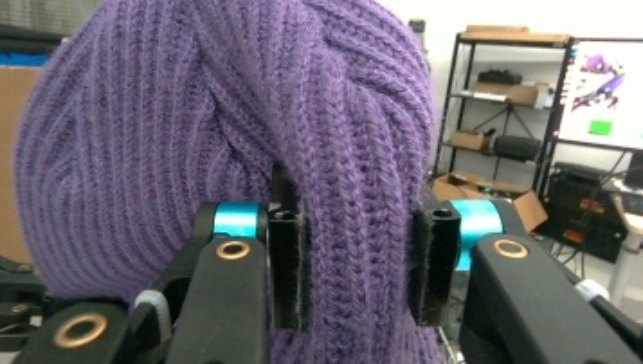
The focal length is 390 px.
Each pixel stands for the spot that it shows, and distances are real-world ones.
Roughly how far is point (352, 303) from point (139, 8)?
9.0 cm

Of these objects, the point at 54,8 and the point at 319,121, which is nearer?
the point at 319,121

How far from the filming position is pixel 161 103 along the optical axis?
0.329 ft

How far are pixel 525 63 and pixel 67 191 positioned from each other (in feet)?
10.721

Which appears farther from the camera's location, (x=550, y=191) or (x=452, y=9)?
(x=452, y=9)

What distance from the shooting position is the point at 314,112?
8.4cm

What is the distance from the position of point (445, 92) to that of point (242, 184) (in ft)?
10.989

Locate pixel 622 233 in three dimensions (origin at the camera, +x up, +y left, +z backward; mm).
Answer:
(-294, -1722, -2305)

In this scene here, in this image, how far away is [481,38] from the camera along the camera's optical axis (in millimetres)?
2783

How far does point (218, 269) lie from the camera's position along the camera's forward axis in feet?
0.220

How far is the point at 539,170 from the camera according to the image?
8.786ft

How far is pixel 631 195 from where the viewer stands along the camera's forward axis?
1.319m

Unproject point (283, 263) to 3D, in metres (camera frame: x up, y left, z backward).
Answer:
(-0.018, 0.008, -0.085)

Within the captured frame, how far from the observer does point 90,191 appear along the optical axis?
0.373 ft

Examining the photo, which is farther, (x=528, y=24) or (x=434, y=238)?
(x=528, y=24)

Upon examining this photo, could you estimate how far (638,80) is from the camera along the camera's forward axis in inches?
51.30

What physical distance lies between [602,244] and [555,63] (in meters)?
1.235
